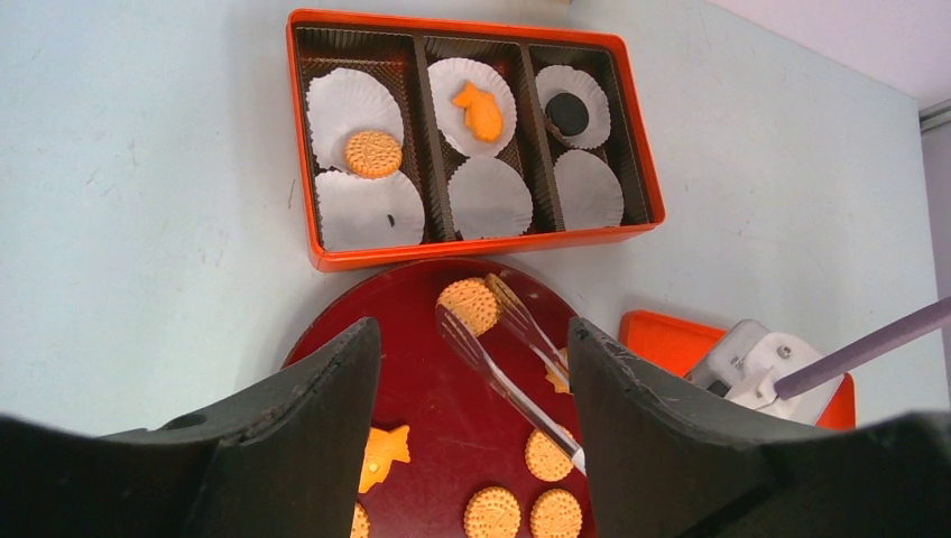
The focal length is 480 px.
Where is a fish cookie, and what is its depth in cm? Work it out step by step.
Position in the image: (473, 100)
Edges: (465, 85), (496, 139)
Size in pixels = √((496 - 465)² + (139 - 85)²) = 62 px
Actual size ≈ 6.0 cm
Distance = focal length · actual size / size in pixels = 480 · 6.0 / 62 = 46.5 cm
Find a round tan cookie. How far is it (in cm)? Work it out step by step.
Position in the image: (494, 515)
Edges: (465, 512), (519, 512)
Size in pixels = 519 - 465 = 54 px
Actual size ≈ 4.6 cm
Distance = focal length · actual size / size in pixels = 480 · 4.6 / 54 = 40.9 cm
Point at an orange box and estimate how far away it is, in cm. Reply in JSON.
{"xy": [546, 235], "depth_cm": 40.4}
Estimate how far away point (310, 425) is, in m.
0.085
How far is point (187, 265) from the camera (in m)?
0.361
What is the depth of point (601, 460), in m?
0.107
